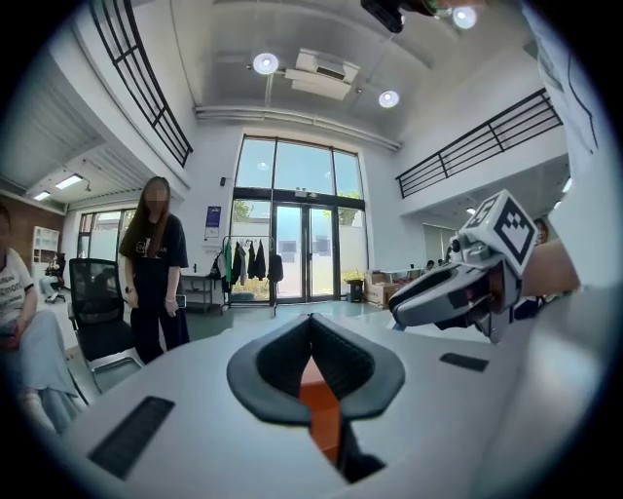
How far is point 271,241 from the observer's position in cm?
319.8

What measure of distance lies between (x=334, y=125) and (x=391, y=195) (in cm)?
262.7

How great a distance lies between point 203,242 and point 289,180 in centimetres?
243.7

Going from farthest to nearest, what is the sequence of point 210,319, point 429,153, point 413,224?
point 413,224 → point 429,153 → point 210,319

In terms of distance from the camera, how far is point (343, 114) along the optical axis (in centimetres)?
367.4

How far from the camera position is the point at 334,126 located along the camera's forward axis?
3378mm

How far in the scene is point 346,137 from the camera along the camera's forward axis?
3.800 m

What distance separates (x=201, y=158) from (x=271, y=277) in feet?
10.463

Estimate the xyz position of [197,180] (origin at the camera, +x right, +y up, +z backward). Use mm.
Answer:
(-2484, 1422, -2614)

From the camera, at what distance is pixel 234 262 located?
2601mm

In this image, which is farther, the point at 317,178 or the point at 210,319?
the point at 317,178

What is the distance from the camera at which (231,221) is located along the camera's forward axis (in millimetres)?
3009

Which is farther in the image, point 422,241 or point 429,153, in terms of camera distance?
point 422,241

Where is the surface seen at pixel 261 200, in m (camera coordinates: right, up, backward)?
(-1.137, 1.054, -3.264)

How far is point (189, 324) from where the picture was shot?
173.1 centimetres

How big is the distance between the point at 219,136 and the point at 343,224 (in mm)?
3901

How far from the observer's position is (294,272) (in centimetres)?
334.5
